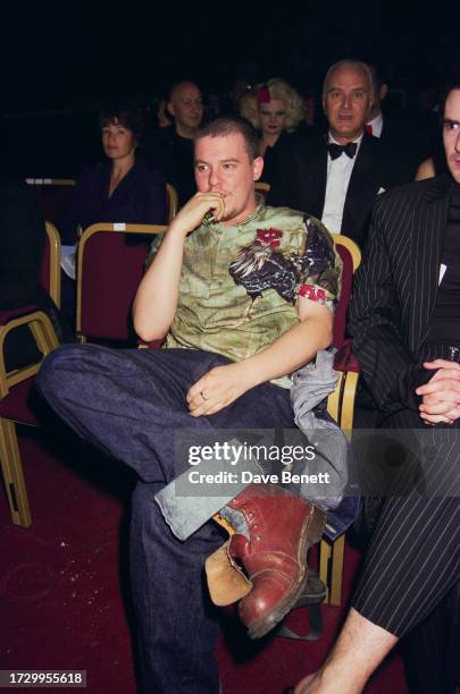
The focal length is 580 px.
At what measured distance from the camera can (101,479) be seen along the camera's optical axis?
2.64 m

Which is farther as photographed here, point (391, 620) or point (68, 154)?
point (68, 154)

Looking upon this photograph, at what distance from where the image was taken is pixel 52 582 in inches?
81.5

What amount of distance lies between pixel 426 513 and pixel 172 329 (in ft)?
3.42

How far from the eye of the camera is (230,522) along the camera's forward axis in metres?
1.44

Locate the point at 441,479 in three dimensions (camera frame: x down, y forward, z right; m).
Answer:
(0.32, 1.41, 0.52)

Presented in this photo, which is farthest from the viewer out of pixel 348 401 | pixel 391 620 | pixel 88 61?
pixel 88 61

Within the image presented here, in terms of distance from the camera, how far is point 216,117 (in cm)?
201

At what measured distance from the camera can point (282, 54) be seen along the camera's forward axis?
20.0 meters

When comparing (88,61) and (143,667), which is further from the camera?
(88,61)

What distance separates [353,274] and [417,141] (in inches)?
72.8

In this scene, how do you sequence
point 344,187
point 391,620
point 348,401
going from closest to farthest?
point 391,620
point 348,401
point 344,187

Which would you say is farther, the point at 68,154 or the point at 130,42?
the point at 130,42

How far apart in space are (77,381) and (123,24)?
20.6 m

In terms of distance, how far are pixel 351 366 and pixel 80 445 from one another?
1.64 meters

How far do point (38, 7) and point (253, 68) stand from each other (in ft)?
37.9

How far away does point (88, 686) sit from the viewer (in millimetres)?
1698

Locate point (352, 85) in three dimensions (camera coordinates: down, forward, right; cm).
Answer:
(-151, 332, 71)

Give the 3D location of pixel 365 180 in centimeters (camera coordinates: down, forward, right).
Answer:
(-93, 323, 76)

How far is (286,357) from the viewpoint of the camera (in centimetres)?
173

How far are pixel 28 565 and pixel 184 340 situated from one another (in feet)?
3.41

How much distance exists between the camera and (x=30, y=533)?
2.31 m

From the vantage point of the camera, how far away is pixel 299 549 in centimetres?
140
